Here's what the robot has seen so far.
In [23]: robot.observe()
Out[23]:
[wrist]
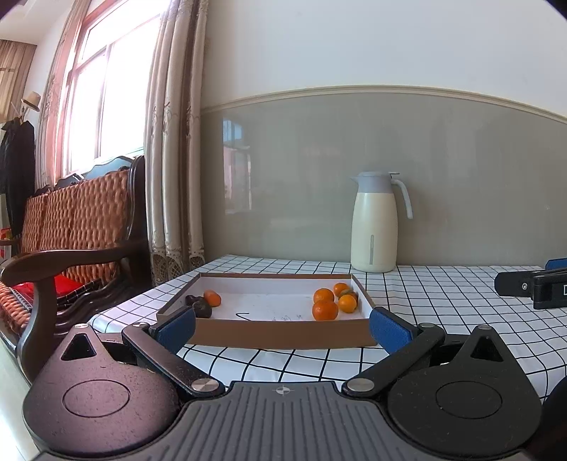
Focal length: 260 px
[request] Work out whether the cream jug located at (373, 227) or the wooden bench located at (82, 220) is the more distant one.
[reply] the wooden bench
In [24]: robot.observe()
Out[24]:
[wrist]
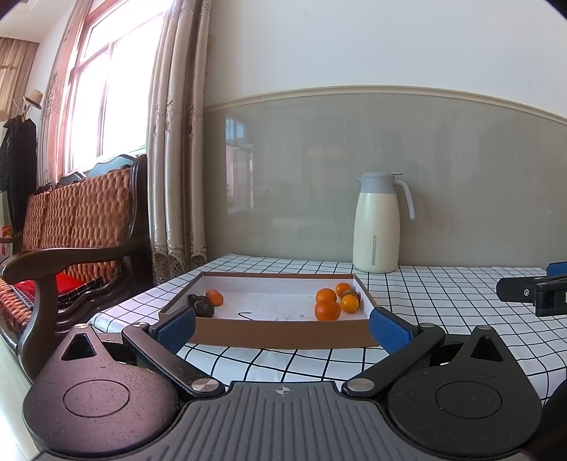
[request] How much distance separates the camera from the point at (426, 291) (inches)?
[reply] 21.3 inches
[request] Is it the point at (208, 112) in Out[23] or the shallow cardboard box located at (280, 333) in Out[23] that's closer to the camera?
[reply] the shallow cardboard box located at (280, 333) in Out[23]
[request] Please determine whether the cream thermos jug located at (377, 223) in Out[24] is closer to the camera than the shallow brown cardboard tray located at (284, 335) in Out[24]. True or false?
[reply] false
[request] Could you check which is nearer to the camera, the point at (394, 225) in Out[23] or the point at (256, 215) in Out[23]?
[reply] the point at (394, 225) in Out[23]
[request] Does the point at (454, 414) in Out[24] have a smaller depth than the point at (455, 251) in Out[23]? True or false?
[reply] true
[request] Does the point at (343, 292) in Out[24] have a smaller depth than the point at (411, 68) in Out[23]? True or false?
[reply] true
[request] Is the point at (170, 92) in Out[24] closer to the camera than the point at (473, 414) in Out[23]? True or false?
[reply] false
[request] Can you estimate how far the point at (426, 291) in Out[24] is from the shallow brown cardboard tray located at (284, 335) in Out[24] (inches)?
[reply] 15.1 inches
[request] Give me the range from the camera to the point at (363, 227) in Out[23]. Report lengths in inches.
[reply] 27.0 inches
